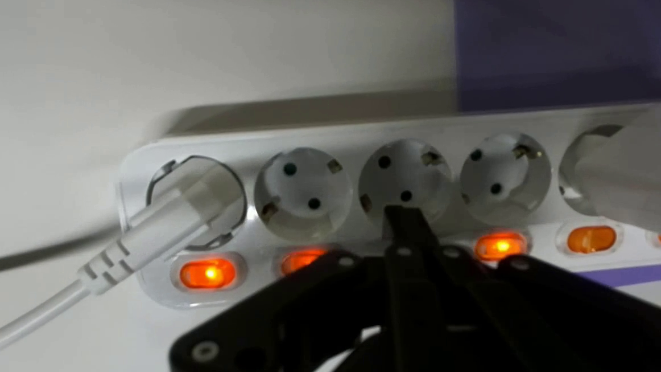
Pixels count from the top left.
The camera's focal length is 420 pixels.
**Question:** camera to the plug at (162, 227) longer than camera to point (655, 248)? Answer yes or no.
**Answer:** No

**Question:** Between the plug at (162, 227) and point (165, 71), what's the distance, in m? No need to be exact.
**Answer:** Approximately 0.08 m

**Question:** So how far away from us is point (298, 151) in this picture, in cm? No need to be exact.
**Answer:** Approximately 18 cm

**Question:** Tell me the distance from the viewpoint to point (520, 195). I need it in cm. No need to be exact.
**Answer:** Approximately 19 cm

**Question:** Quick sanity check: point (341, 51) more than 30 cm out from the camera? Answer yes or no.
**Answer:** No

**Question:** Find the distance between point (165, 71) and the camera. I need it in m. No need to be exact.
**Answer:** Approximately 0.19 m

